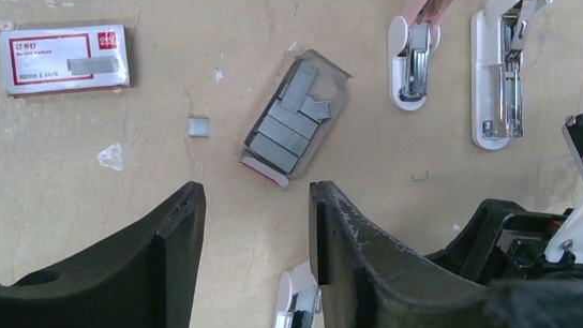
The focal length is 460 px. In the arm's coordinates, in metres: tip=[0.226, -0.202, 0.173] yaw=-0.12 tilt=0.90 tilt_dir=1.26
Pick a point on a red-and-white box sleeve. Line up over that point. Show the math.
Red-and-white box sleeve: at (64, 60)
Where the gripper would land: (215, 163)
Gap right in the image ≈ -0.090 m
Gap up in the image ≈ 0.061 m
Image right, in the arm's axes = (cos(yaw), sin(yaw)) = (cos(-0.12), sin(-0.12)) = (0.993, -0.120)
Image up, in the arm's axes = (-sin(yaw), cos(yaw)) = (0.120, 0.993)
Move = gap right × image right + gap up × image up = -0.090 × (0.993, -0.120) + 0.061 × (0.120, 0.993) = (-0.082, 0.071) m
New position = tip + move = (0.226, -0.202) + (-0.082, 0.071) = (0.144, -0.131) m
Length of the move = √((-0.082)² + 0.071²) = 0.108 m
Lined up before moving (within 0.02 m)? 0.108 ≥ 0.02, so no
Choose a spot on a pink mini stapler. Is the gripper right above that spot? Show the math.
Pink mini stapler: at (425, 26)
Where the gripper would land: (215, 163)
Gap right in the image ≈ 0.138 m
Gap up in the image ≈ 0.092 m
Image right, in the arm's axes = (cos(yaw), sin(yaw)) = (cos(-0.12), sin(-0.12)) = (0.993, -0.120)
Image up, in the arm's axes = (-sin(yaw), cos(yaw)) = (0.120, 0.993)
Move = gap right × image right + gap up × image up = 0.138 × (0.993, -0.120) + 0.092 × (0.120, 0.993) = (0.148, 0.075) m
New position = tip + move = (0.226, -0.202) + (0.148, 0.075) = (0.374, -0.127) m
Length of the move = √(0.148² + 0.075²) = 0.166 m
Lined up (within 0.02 m)? 0.166 ≥ 0.02, so no
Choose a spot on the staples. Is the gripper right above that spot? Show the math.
Staples: at (294, 120)
Where the gripper would land: (215, 163)
Gap right in the image ≈ 0.051 m
Gap up in the image ≈ 0.028 m
Image right, in the arm's axes = (cos(yaw), sin(yaw)) = (cos(-0.12), sin(-0.12)) = (0.993, -0.120)
Image up, in the arm's axes = (-sin(yaw), cos(yaw)) = (0.120, 0.993)
Move = gap right × image right + gap up × image up = 0.051 × (0.993, -0.120) + 0.028 × (0.120, 0.993) = (0.054, 0.022) m
New position = tip + move = (0.226, -0.202) + (0.054, 0.022) = (0.280, -0.180) m
Length of the move = √(0.054² + 0.022²) = 0.058 m
Lined up (within 0.02 m)? 0.058 ≥ 0.02, so no
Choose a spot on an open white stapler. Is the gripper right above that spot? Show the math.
Open white stapler: at (511, 35)
Where the gripper would land: (215, 163)
Gap right in the image ≈ 0.201 m
Gap up in the image ≈ 0.089 m
Image right, in the arm's axes = (cos(yaw), sin(yaw)) = (cos(-0.12), sin(-0.12)) = (0.993, -0.120)
Image up, in the arm's axes = (-sin(yaw), cos(yaw)) = (0.120, 0.993)
Move = gap right × image right + gap up × image up = 0.201 × (0.993, -0.120) + 0.089 × (0.120, 0.993) = (0.210, 0.064) m
New position = tip + move = (0.226, -0.202) + (0.210, 0.064) = (0.436, -0.138) m
Length of the move = √(0.210² + 0.064²) = 0.220 m
Lined up (within 0.02 m)? 0.220 ≥ 0.02, so no
